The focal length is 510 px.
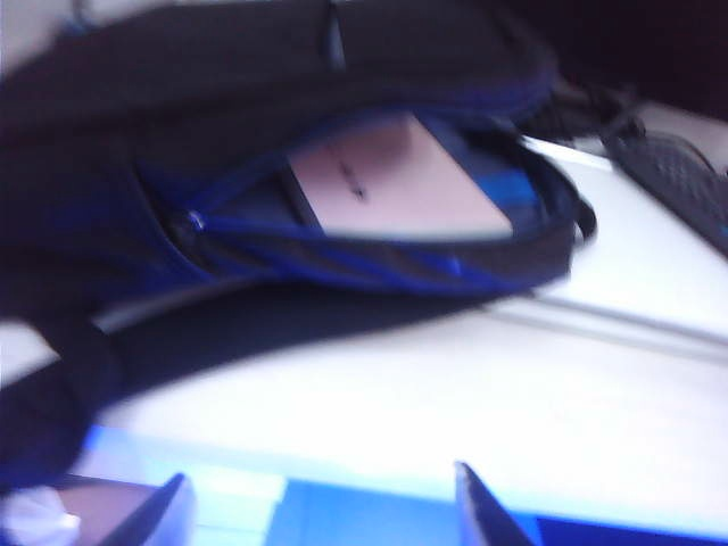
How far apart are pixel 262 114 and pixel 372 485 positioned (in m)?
0.229

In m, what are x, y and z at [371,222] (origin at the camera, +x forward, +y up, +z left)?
(0.350, 0.035, 0.002)

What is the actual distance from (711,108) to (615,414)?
0.498m

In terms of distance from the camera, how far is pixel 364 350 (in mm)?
385

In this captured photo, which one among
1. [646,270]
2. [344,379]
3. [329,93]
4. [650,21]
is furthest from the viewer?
[650,21]

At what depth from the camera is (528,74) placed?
0.291 metres

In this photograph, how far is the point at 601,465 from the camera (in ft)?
1.201

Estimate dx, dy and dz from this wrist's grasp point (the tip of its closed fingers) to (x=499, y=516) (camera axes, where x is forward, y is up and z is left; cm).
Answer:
(-1.5, 0.1, -2.9)

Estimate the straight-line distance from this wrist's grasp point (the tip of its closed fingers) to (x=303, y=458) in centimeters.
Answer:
22.9

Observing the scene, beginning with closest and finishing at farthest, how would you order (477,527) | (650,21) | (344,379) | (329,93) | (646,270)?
1. (477,527)
2. (329,93)
3. (344,379)
4. (646,270)
5. (650,21)

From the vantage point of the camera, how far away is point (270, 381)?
34.1 centimetres

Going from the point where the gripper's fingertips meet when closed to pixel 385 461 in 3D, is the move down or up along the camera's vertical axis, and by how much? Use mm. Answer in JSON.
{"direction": "down", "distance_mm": 78}

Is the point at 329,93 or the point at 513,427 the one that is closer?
the point at 329,93

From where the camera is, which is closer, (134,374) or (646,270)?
(134,374)

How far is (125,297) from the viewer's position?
314mm

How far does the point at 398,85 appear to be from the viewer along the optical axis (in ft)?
0.888

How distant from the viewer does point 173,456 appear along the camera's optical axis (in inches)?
11.85

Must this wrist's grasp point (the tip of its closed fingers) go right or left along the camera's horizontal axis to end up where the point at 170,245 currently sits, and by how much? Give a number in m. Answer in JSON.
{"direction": "left", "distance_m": 0.102}

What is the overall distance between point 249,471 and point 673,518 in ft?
0.950

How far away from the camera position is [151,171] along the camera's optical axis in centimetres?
27.7

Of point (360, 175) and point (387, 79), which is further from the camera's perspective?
point (360, 175)

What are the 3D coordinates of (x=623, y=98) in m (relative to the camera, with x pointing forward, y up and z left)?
(0.714, 0.242, -0.344)

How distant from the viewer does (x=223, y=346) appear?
0.335 meters

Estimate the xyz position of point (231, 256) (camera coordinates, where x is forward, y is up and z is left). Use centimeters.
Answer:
(30.0, 1.0, 8.3)

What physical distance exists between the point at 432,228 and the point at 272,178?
119 millimetres

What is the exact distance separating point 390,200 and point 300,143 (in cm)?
12.0

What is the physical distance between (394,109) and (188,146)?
0.113m
